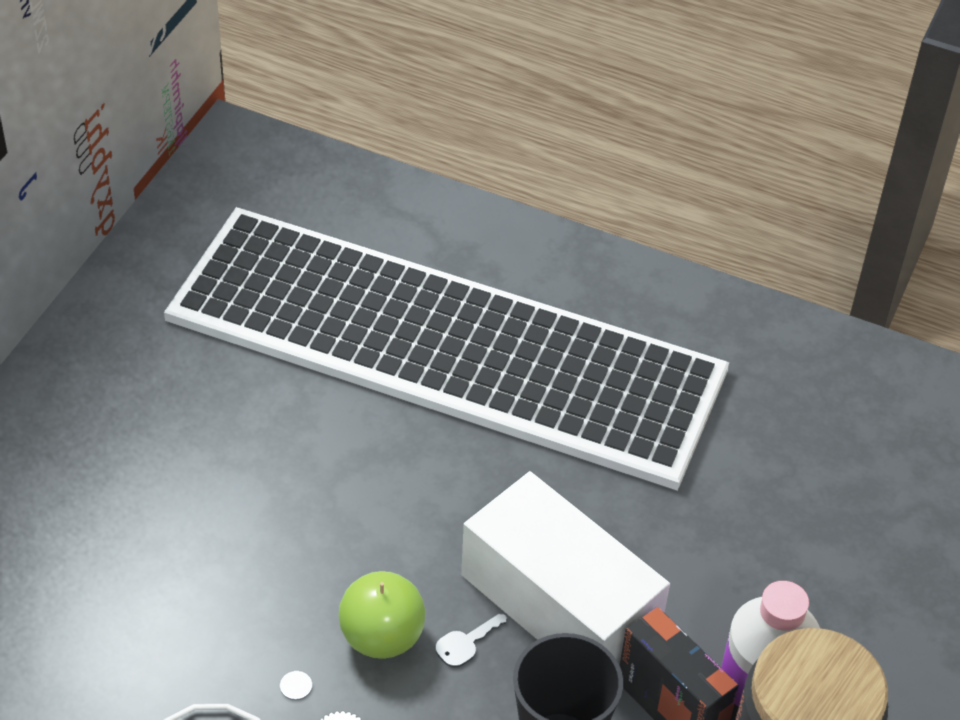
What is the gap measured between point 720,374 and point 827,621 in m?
0.23

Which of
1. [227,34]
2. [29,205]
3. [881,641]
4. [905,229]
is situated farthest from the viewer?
[227,34]

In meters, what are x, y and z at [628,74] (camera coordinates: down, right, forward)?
(-0.426, 0.221, 2.968)

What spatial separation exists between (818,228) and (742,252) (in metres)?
0.12

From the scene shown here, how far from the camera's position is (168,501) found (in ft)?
4.88

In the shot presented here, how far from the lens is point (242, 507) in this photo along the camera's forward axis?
1.49 meters

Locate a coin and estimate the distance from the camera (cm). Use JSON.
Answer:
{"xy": [296, 685], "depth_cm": 138.5}

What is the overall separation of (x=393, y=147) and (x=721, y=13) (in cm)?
59.0

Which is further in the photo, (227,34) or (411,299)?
(227,34)

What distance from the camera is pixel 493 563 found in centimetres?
140.3

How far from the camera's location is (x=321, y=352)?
156.9cm

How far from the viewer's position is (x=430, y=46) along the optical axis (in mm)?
2993

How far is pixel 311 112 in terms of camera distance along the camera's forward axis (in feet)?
9.48

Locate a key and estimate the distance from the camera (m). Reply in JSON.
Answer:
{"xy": [464, 643], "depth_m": 1.410}

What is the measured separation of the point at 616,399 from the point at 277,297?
0.942 feet

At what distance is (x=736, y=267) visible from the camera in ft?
8.91

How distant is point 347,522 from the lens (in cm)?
148.0

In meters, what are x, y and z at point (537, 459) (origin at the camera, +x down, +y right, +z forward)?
(0.076, 0.044, 1.525)

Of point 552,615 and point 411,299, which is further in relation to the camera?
point 411,299
